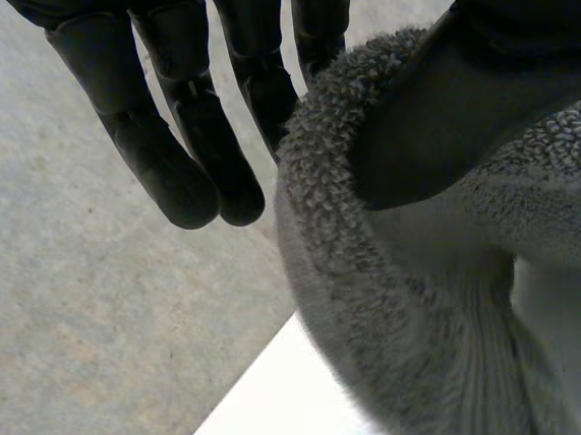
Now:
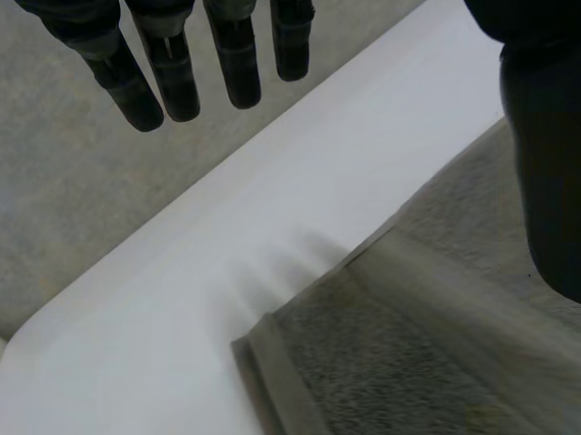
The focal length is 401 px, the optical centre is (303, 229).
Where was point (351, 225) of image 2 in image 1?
out of view
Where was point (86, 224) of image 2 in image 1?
out of view
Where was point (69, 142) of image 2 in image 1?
[82, 402]
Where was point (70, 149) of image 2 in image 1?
[83, 408]
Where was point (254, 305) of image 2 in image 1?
out of view
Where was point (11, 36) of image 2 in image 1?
[25, 316]
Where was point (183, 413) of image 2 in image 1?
out of view
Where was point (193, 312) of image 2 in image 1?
out of view
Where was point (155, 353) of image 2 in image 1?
out of view
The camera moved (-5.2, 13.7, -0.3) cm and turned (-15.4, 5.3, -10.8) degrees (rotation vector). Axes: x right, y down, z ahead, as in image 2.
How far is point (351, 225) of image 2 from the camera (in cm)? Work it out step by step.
Same point in image 1: out of view, so can't triangulate
Depth by eye ≈ 28.2 cm
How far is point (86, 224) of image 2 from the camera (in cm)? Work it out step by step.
Same point in image 1: out of view, so can't triangulate
Depth by eye ≈ 55.2 cm
